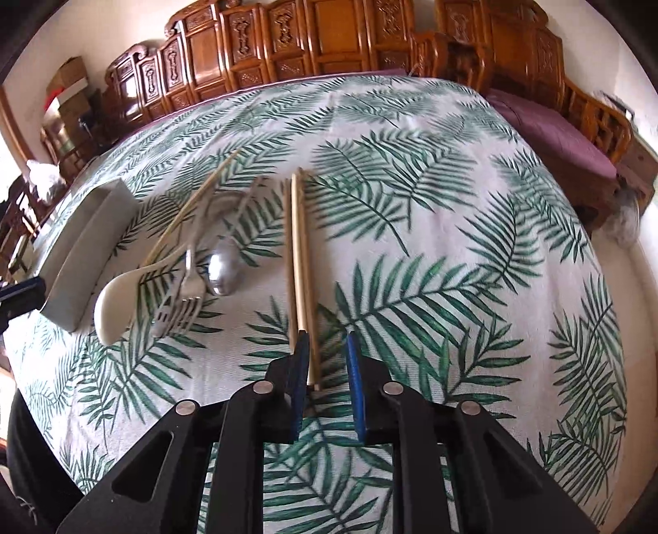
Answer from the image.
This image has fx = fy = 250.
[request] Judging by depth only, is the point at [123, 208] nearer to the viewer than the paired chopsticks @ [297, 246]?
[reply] no
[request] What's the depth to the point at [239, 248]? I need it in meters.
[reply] about 0.199 m
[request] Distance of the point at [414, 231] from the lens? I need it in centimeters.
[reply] about 18.4 cm
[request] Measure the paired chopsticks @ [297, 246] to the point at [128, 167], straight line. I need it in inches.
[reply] about 20.8 in
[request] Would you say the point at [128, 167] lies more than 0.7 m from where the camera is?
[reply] no
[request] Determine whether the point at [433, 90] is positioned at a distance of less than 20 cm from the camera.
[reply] no
